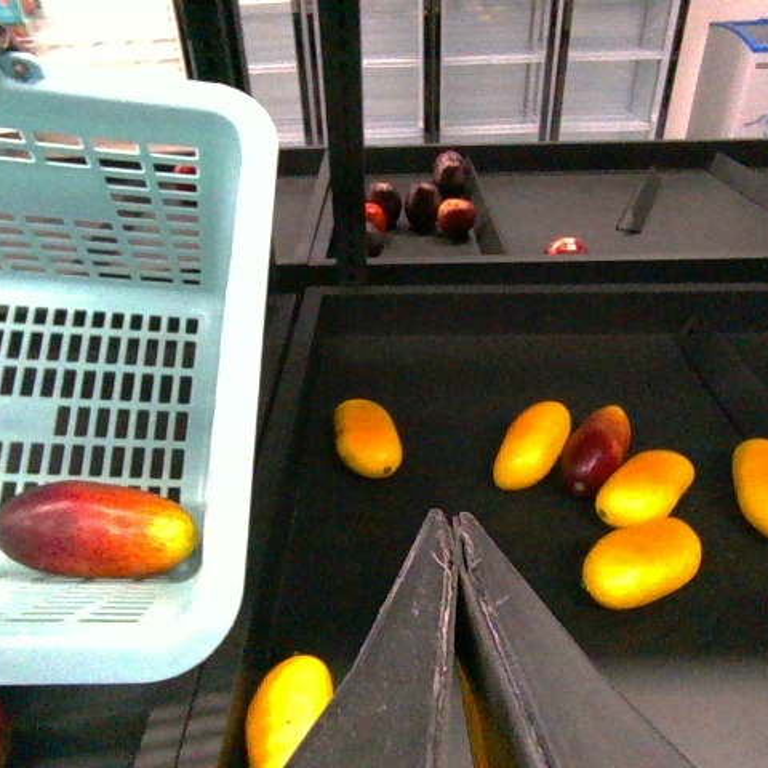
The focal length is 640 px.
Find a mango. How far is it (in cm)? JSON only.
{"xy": [88, 528], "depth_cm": 36.5}
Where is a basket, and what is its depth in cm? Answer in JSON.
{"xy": [79, 216], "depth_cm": 39.3}
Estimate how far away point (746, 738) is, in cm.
46.1
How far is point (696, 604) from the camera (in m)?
0.548
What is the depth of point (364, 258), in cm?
88.6
